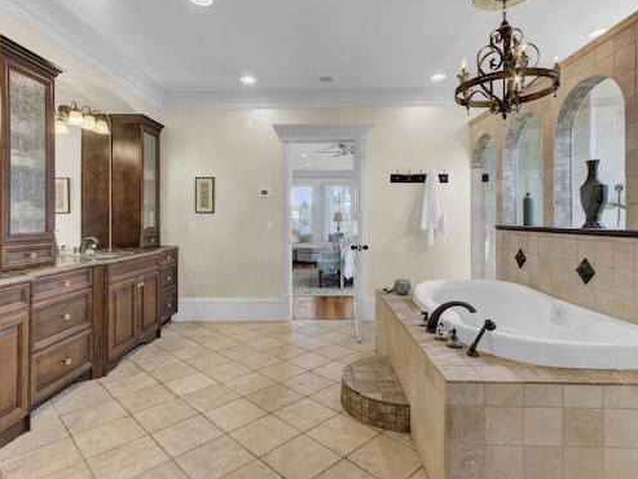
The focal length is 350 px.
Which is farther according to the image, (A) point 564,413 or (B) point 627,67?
(B) point 627,67

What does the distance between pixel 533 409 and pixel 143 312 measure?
3026 millimetres

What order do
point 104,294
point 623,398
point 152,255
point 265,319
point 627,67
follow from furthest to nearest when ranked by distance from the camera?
point 265,319 > point 152,255 > point 104,294 > point 627,67 > point 623,398

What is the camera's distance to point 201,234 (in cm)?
408

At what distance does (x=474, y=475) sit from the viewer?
1315 mm

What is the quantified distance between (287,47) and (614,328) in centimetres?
296

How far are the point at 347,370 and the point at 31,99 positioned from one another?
8.66 feet

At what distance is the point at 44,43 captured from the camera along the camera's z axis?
2461mm

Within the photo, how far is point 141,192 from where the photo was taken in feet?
11.8

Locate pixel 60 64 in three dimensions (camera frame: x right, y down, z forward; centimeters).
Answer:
(-192, -131, 261)

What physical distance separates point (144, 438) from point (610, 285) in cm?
274

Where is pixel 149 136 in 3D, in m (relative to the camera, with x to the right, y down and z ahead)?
(-1.80, -1.10, 3.74)

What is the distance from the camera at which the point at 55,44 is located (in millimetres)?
2542

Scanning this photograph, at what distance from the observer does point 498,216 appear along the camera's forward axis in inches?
140

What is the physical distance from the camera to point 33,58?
215cm

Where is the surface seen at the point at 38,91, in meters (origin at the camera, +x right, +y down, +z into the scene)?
(-1.80, -0.95, 2.26)

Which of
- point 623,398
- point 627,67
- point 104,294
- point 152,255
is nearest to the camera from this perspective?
point 623,398

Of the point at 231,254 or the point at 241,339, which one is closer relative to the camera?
the point at 241,339

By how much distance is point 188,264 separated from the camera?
4096mm

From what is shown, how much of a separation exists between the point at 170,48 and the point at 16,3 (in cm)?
101

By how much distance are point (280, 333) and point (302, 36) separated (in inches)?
108

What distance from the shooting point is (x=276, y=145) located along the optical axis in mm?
3994
